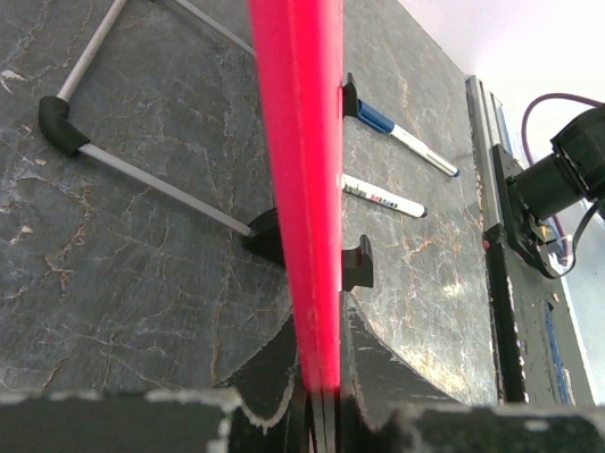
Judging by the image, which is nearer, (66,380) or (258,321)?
(66,380)

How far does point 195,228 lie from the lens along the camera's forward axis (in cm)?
22.7

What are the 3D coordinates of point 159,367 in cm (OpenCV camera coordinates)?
(-5.2, 5.1, 18.1)

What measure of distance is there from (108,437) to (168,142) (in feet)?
0.73

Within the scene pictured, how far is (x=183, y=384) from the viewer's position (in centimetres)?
18.3

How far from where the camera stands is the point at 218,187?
251mm

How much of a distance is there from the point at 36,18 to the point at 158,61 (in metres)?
0.06

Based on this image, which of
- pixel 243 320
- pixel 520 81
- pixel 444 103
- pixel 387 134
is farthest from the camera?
pixel 520 81

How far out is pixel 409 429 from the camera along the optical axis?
0.03m

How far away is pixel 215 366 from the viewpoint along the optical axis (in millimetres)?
196

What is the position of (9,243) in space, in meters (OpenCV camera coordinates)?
(-0.097, 0.006, 0.169)

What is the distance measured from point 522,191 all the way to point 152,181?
44.7 cm

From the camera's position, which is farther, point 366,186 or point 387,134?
point 387,134

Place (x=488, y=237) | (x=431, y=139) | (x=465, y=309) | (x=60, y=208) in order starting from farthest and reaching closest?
1. (x=431, y=139)
2. (x=488, y=237)
3. (x=465, y=309)
4. (x=60, y=208)

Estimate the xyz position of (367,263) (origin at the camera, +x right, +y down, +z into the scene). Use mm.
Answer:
(35, 20, 263)

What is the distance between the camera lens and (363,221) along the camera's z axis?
32.7 cm

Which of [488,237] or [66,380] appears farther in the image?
[488,237]

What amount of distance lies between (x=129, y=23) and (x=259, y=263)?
148 mm

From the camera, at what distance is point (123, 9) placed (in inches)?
10.76

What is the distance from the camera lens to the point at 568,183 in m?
0.51

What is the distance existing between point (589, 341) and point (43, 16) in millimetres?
556

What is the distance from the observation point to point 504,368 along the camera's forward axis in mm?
366

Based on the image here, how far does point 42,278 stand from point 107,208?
0.04 metres
